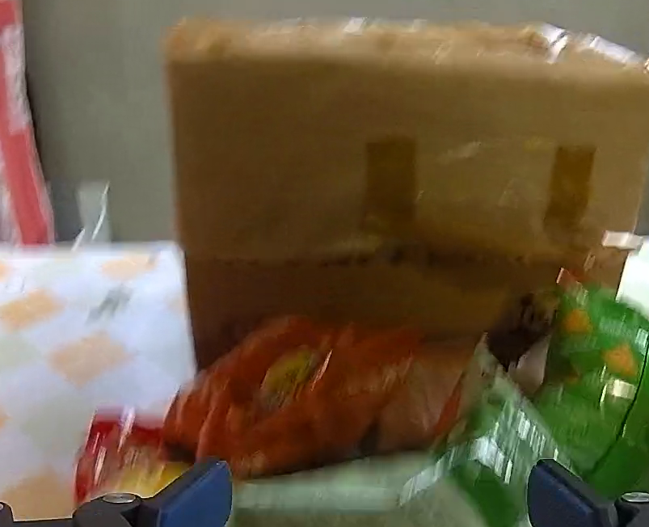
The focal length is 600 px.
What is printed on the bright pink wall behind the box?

The wall is plain grey, not pink.

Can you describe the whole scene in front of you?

A brown box sealed with tape stands upright against a plain grey background, with shiny packets in red, orange and green piled in front of it. On the left is a pale surface with a diamond pattern, and something red and white stands behind it. Two dark blue-and-black gripper tips show at the bottom of the view.

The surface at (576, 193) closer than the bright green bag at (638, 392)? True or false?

False.

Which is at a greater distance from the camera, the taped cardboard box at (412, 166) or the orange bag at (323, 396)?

taped cardboard box

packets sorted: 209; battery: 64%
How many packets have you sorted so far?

209 packets

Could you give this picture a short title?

Snack Packets by a Box

